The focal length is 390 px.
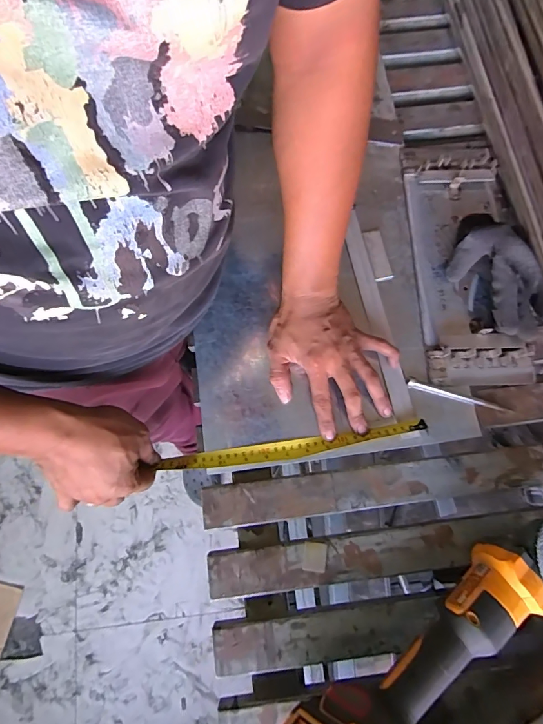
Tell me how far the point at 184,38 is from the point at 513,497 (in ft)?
4.705

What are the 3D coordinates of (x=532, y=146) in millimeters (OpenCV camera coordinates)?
(374, -308, 558)

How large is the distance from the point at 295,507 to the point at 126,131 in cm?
40.5

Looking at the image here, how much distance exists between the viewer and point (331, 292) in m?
0.480

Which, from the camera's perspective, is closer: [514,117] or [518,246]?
[518,246]

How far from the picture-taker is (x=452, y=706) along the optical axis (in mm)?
402

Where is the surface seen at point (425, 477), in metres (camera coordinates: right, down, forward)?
(0.187, 0.140, 0.473)

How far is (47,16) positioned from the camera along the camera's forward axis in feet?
0.518

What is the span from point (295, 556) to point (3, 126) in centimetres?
45.8

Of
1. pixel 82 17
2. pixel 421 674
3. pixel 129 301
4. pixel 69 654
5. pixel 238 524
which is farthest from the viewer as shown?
pixel 69 654

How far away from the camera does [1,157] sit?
0.193 m

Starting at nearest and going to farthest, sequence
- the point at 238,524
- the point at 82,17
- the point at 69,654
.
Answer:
the point at 82,17 → the point at 238,524 → the point at 69,654

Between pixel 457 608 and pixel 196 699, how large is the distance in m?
1.109

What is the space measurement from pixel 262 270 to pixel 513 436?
1177 millimetres

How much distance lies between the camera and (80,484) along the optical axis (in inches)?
15.31

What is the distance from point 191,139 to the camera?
10.61 inches

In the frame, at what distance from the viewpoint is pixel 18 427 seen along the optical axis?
0.337 m

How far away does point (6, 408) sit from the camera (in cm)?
33.4

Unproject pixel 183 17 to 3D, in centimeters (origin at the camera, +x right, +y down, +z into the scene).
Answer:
(-4.3, -16.8, 19.0)

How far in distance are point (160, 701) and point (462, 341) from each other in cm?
131.1

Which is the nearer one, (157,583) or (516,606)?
(516,606)

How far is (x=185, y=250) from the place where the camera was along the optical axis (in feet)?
1.082

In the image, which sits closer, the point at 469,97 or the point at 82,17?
the point at 82,17
